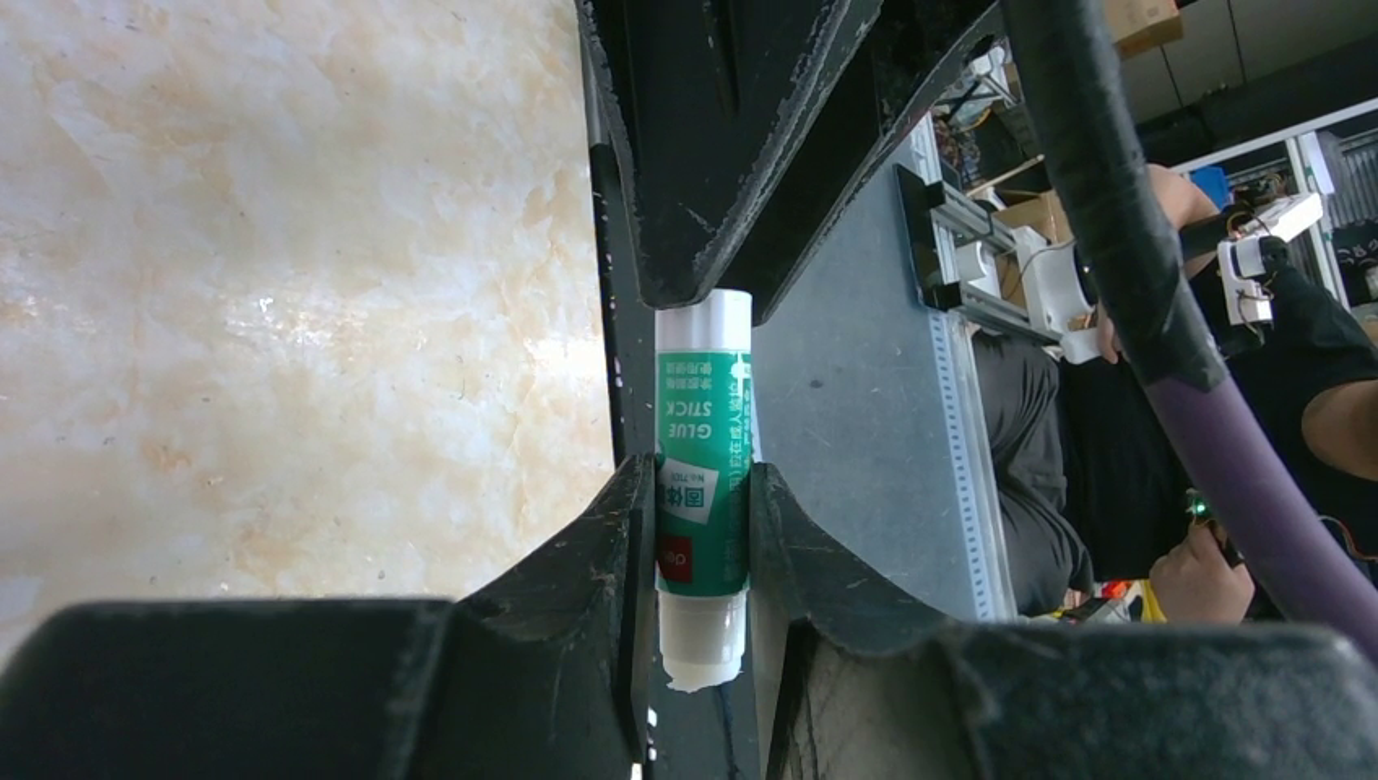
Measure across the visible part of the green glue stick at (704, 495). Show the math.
Actual span: about 7.4 cm
Edges: (703, 303), (705, 686)
Apparent span = sqrt((705 - 703)^2 + (686 - 303)^2) = 383 px
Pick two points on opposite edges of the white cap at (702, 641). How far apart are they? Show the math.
Actual span: about 1.8 cm
Edges: (702, 597), (704, 687)
Apparent span = sqrt((704 - 702)^2 + (687 - 597)^2) = 90 px
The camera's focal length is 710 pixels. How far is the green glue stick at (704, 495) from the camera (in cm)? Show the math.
Distance = focal length * actual span / apparent span = 710 * 7.4 / 383 = 13.7 cm
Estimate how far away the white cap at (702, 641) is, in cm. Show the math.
Distance = focal length * actual span / apparent span = 710 * 1.8 / 90 = 14.2 cm
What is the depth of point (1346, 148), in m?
3.180
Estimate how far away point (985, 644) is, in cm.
3.4
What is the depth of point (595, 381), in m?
0.396
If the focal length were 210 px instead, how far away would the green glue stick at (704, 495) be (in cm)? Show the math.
Distance = focal length * actual span / apparent span = 210 * 7.4 / 383 = 4.1 cm
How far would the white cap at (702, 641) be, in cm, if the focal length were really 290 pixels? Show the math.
Distance = focal length * actual span / apparent span = 290 * 1.8 / 90 = 5.8 cm
